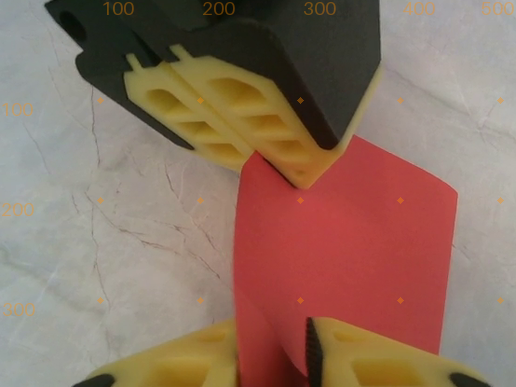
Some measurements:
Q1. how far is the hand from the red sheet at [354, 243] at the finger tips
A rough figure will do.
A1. Looks like 0.05 metres.

